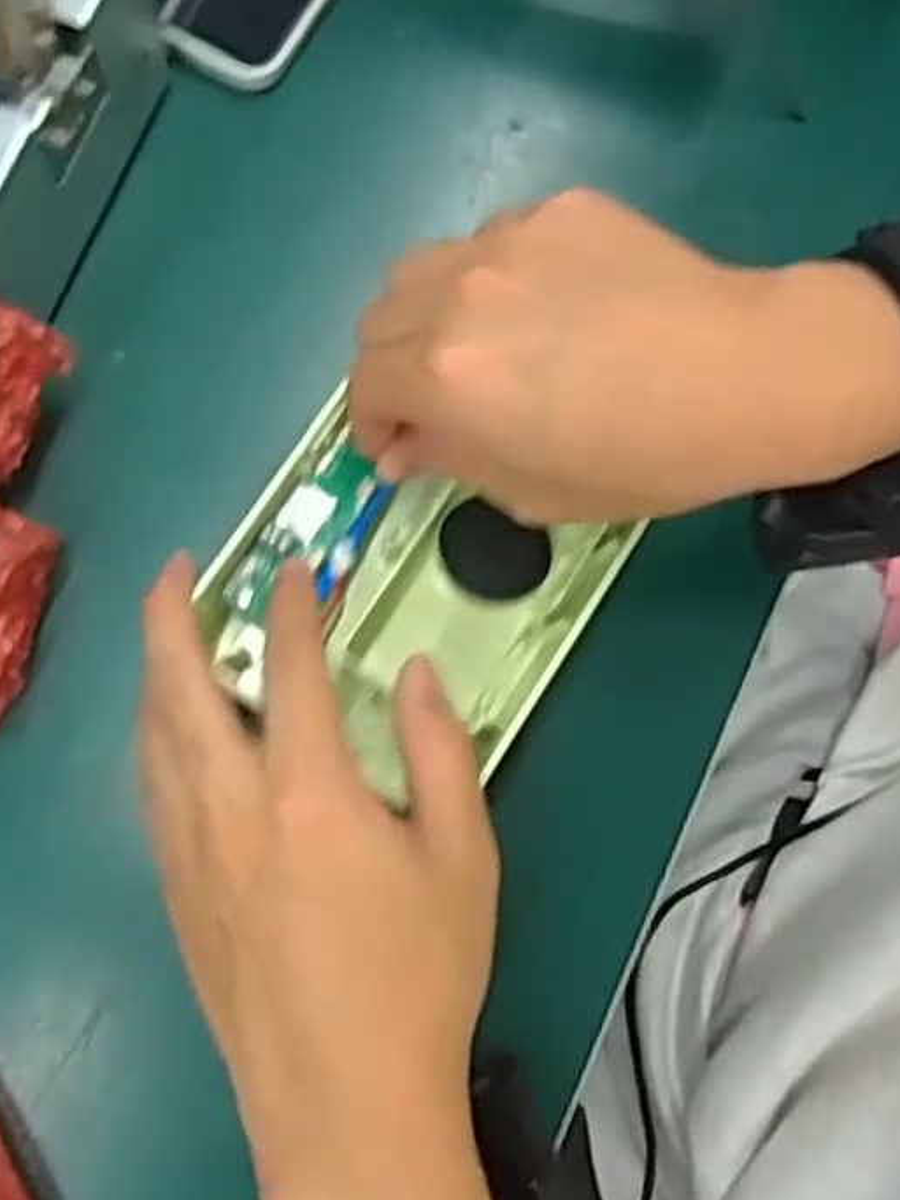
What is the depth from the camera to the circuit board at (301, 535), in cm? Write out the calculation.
Edge pixels: (371, 464), (248, 621)
Real span across the view: about 6.5 cm
Span in the image = sqrt((371 - 248)^2 + (621 - 464)^2) = 199 px
Focal length: about 1150 px
Depth = focal length * real span / span in the image = 1150 * 6.5 / 199 = 37.6 cm
